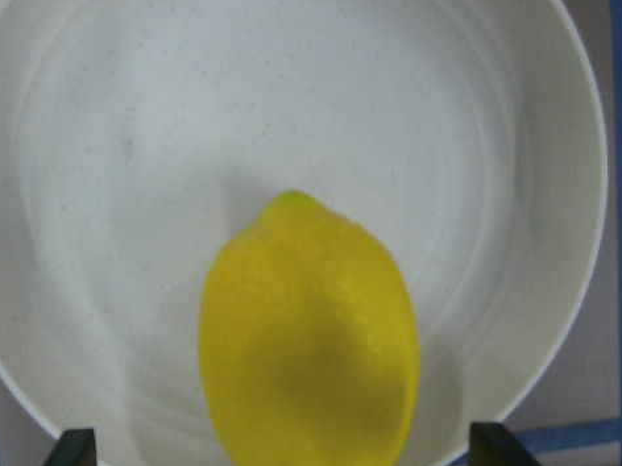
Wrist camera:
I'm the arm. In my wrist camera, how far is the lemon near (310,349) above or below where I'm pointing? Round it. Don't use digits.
Up by one inch
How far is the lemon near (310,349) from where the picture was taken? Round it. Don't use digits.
Six inches
